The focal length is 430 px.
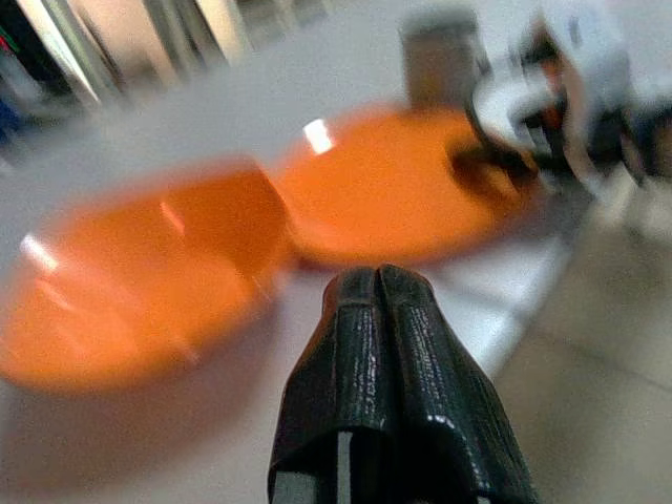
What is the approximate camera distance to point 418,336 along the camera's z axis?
0.221 feet

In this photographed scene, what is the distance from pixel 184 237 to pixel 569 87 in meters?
0.296

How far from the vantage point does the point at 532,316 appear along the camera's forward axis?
0.820ft

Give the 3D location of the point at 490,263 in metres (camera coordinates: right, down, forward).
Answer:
(0.097, 0.008, 0.282)

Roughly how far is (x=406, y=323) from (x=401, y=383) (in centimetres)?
1.1

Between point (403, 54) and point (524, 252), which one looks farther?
point (403, 54)

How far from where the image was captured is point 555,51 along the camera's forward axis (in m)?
0.274

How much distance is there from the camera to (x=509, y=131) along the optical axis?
32.0 cm

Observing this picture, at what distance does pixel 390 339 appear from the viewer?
0.070 m

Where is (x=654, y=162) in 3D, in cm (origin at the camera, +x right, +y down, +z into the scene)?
(18.5, -5.3, 25.3)

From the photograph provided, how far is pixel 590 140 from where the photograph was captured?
27.1cm

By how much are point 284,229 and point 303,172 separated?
0.133m

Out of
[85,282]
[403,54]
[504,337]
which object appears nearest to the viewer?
[504,337]

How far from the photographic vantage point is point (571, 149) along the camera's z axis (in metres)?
0.285

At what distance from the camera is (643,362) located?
0.888 m

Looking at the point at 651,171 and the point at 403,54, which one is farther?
the point at 403,54

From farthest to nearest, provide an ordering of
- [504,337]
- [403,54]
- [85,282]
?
1. [403,54]
2. [85,282]
3. [504,337]

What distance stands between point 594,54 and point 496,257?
13.7 cm

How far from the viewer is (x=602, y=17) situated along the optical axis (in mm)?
265

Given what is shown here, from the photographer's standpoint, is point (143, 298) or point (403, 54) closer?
point (143, 298)

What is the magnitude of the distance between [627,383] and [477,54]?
31.00 inches

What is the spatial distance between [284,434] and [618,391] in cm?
101.3

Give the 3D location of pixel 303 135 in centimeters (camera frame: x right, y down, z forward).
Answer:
(-4.3, -12.6, 47.1)
